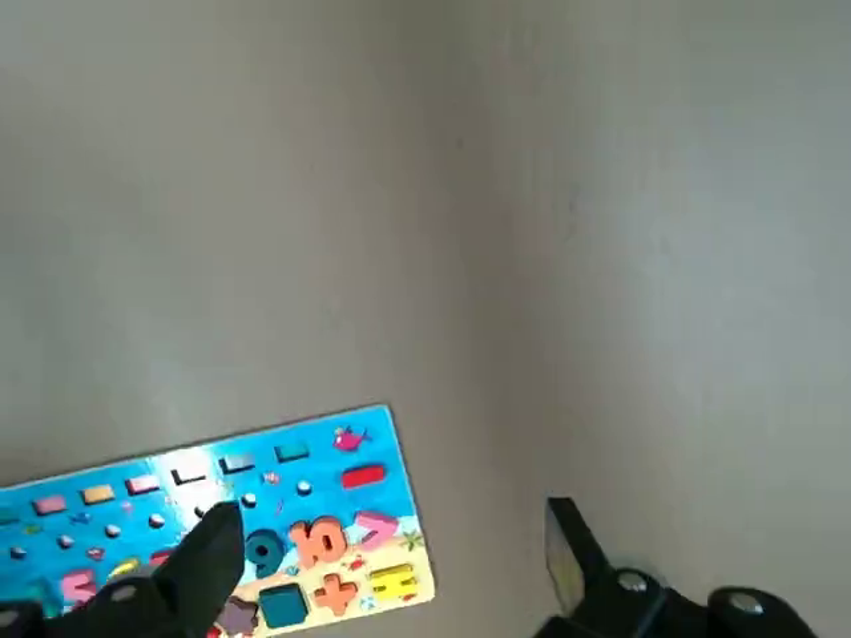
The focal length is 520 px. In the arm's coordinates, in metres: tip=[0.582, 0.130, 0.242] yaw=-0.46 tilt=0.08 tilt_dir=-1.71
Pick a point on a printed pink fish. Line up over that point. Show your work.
Printed pink fish: pixel (347, 441)
Going straight down, the gripper lands at: (408, 333)
Offset right in the picture ≈ -0.048 m
Offset up in the picture ≈ -0.085 m
Picture right, in the arm's axes = (cos(yaw), sin(yaw)) = (cos(-0.46), sin(-0.46)) = (0.896, -0.444)
Picture up, in the arm's axes = (-sin(yaw), cos(yaw)) = (0.444, 0.896)
Move = offset right × picture right + offset up × picture up = -0.048 × (0.896, -0.444) + (-0.085) × (0.444, 0.896) = (-0.081, -0.055) m
Target = tip + move = (0.582, 0.130) + (-0.081, -0.055) = (0.501, 0.075) m
Distance to move = √((-0.081)² + (-0.055)²) = 0.098 m
Lined up before moving (within 0.02 m)? 0.098 ≥ 0.02, so no
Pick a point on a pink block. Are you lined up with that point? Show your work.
Pink block: pixel (382, 525)
Going straight down, the gripper lands at: (408, 333)
Offset right in the picture ≈ -0.024 m
Offset up in the picture ≈ -0.157 m
Picture right, in the arm's axes = (cos(yaw), sin(yaw)) = (cos(-0.46), sin(-0.46)) = (0.896, -0.444)
Picture up, in the arm's axes = (-sin(yaw), cos(yaw)) = (0.444, 0.896)
Move = offset right × picture right + offset up × picture up = -0.024 × (0.896, -0.444) + (-0.157) × (0.444, 0.896) = (-0.091, -0.130) m
Target = tip + move = (0.582, 0.130) + (-0.091, -0.130) = (0.491, 0.000) m
Distance to move = √((-0.091)² + (-0.130)²) = 0.159 m
Lined up (within 0.02 m)? 0.159 ≥ 0.02, so no
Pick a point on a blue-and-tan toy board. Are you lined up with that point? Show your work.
Blue-and-tan toy board: pixel (335, 545)
Going straight down, the gripper lands at: (408, 333)
Offset right in the picture ≈ -0.061 m
Offset up in the picture ≈ -0.172 m
Picture right, in the arm's axes = (cos(yaw), sin(yaw)) = (cos(-0.46), sin(-0.46)) = (0.896, -0.444)
Picture up, in the arm's axes = (-sin(yaw), cos(yaw)) = (0.444, 0.896)
Move = offset right × picture right + offset up × picture up = -0.061 × (0.896, -0.444) + (-0.172) × (0.444, 0.896) = (-0.131, -0.127) m
Target = tip + move = (0.582, 0.130) + (-0.131, -0.127) = (0.451, 0.003) m
Distance to move = √((-0.131)² + (-0.127)²) = 0.182 m
Lined up (within 0.02 m)? 0.182 ≥ 0.02, so no
